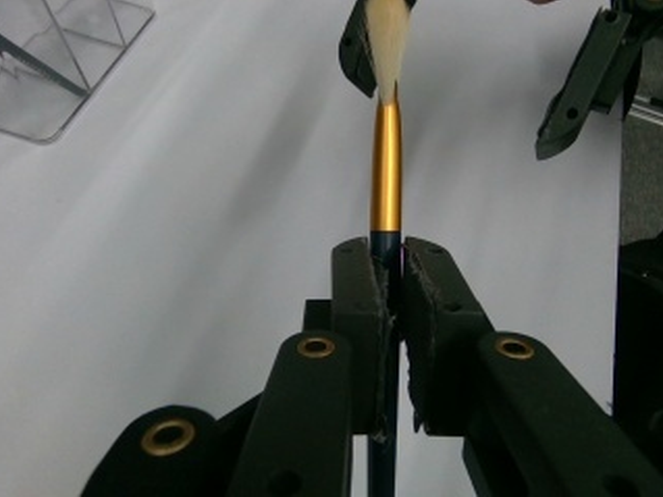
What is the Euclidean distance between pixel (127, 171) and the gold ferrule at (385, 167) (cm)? Estimated: 20.2 cm.
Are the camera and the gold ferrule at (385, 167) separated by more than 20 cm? Nope.
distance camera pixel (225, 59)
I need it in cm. Somewhere near 29.8 cm.
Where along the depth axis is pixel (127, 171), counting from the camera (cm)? About 25.3 cm from the camera.
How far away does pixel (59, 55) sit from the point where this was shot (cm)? Estimated at 24.6 cm.
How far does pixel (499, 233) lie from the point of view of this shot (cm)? Roughly 25.3 cm.
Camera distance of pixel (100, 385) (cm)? 20.2 cm from the camera.
